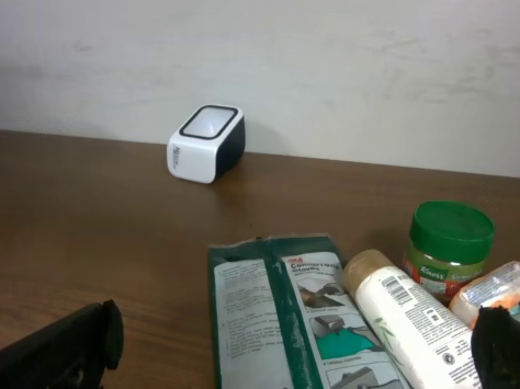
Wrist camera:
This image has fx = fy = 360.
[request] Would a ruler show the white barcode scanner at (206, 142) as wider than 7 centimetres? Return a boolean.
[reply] true
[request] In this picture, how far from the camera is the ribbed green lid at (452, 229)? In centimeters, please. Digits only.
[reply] 29
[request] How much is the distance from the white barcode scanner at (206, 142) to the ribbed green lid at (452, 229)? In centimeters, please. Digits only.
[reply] 36
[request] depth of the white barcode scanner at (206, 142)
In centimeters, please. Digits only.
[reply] 52
